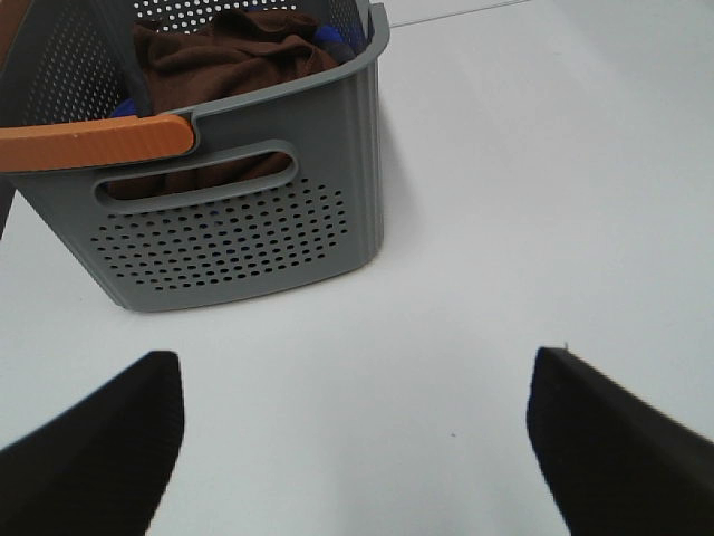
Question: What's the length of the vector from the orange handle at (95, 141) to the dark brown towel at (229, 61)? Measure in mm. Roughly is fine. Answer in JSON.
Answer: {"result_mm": 192}

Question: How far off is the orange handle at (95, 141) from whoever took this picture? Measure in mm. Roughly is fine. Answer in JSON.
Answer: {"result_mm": 294}

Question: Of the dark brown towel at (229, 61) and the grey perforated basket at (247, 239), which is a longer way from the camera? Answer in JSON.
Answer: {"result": "dark brown towel"}

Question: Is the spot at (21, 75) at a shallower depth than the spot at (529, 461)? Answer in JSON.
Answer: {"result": false}

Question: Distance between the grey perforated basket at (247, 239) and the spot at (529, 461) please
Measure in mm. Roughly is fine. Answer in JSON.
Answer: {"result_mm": 236}

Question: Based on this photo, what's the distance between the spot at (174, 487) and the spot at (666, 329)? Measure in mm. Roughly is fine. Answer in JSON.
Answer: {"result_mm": 356}

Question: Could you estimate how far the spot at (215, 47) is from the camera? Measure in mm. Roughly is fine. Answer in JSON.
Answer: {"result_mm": 463}

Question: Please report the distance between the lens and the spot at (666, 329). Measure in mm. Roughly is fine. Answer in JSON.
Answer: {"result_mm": 398}

